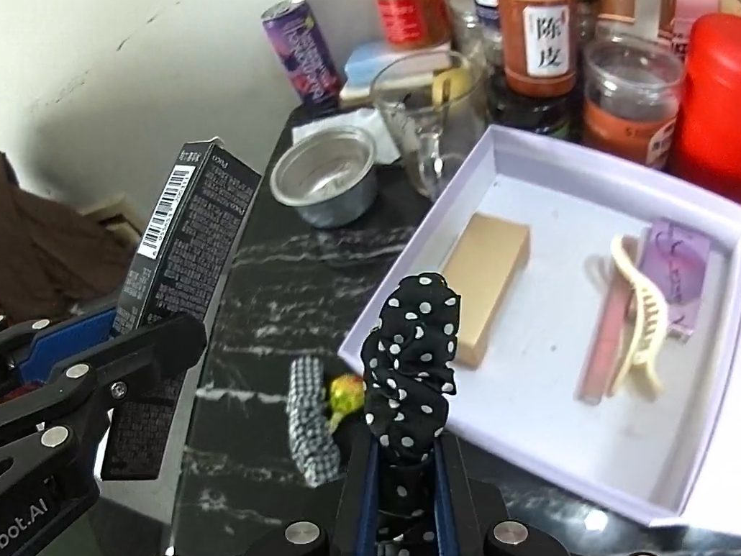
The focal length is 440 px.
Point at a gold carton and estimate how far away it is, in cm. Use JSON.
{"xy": [488, 285], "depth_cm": 28.5}
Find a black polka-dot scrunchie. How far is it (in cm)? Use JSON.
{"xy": [412, 357], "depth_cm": 11.6}
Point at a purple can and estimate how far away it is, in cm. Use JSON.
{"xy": [304, 55], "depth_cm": 41.9}
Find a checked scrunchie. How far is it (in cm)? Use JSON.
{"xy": [308, 421], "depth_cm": 29.8}
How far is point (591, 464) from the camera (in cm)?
25.4
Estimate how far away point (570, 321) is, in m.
0.299
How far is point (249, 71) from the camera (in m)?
0.485
